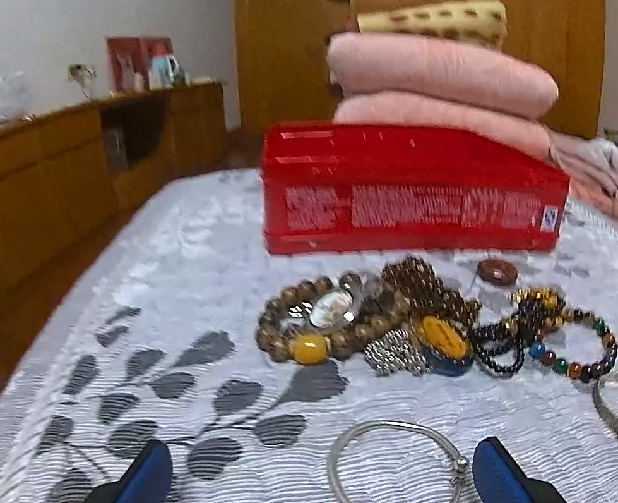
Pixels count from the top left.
Prompt: Can you tell if the point at (83, 222) is more than 1000 millimetres away from the camera? Yes or no?
Response: Yes.

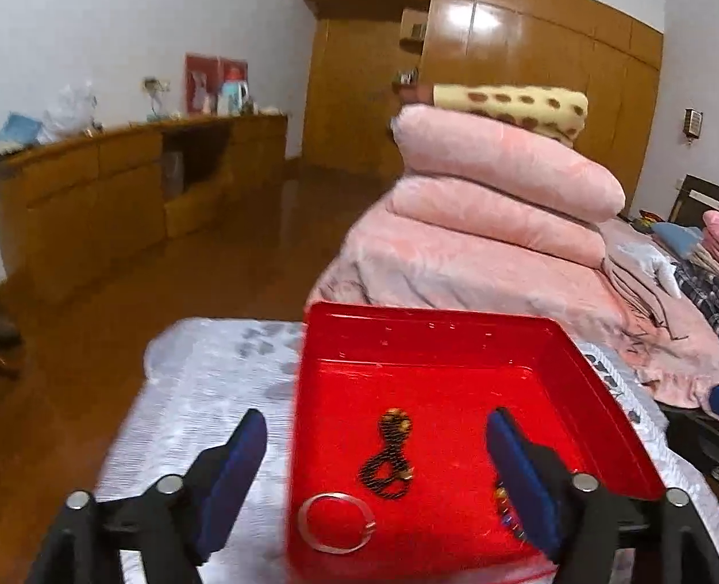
Prompt: Can you tell if the point at (529, 93) is more than 400 millimetres away from the camera? Yes or no?
Response: Yes.

